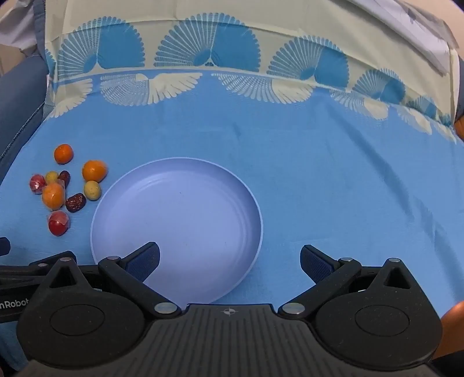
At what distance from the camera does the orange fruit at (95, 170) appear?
27.0 centimeters

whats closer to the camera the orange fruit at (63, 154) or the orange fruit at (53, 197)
the orange fruit at (53, 197)

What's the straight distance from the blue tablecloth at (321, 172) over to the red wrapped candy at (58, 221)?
40.3 centimeters

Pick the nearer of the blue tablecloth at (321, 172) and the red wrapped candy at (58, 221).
the red wrapped candy

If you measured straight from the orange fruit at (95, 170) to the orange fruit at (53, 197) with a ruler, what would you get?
7.7 centimeters

